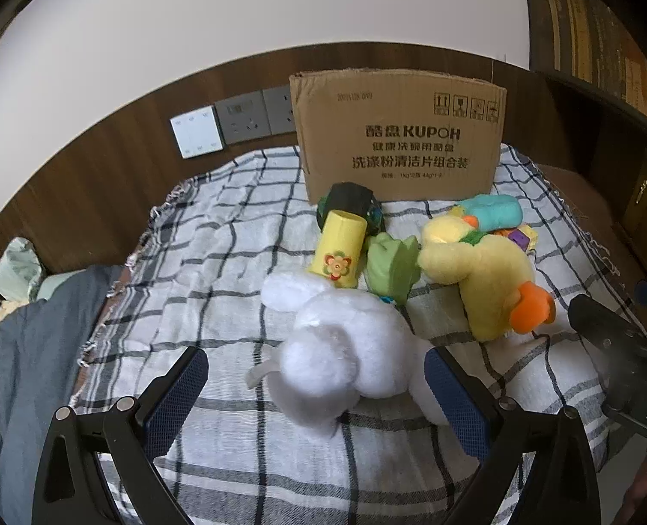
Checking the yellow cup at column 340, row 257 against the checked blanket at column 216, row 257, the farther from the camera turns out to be the checked blanket.
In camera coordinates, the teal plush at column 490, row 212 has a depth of 0.218 meters.
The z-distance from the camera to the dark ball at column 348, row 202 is 0.219 meters.
